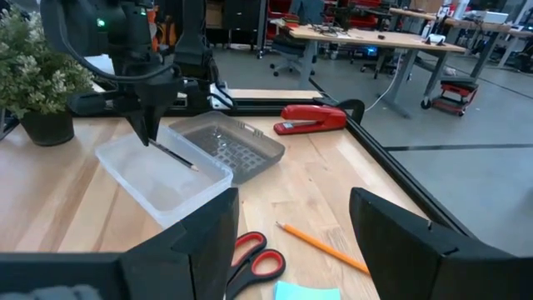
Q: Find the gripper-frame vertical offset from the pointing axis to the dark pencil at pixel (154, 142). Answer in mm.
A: 86 mm down
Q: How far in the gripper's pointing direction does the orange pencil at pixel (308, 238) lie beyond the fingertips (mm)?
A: approximately 212 mm
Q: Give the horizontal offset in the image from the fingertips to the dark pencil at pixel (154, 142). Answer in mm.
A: 198 mm left
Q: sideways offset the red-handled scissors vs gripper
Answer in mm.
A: 37 mm left
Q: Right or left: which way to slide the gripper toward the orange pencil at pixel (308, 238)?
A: right
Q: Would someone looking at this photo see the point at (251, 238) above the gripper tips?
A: no
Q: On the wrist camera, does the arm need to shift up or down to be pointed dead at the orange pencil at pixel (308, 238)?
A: down
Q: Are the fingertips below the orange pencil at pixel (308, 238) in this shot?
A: no
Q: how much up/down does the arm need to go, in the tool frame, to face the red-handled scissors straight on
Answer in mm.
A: 191 mm down
